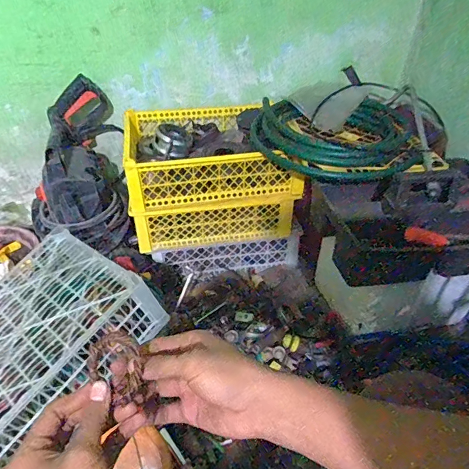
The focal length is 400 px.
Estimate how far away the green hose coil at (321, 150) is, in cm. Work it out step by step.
Edge pixels: (252, 145), (419, 147)
Actual size ~ 41.7 cm
Size in the image = sqrt((419 - 252)**2 + (147 - 145)**2) = 167 px
Distance = focal length * actual size / size in the image = 400 * 41.7 / 167 = 99.9 cm
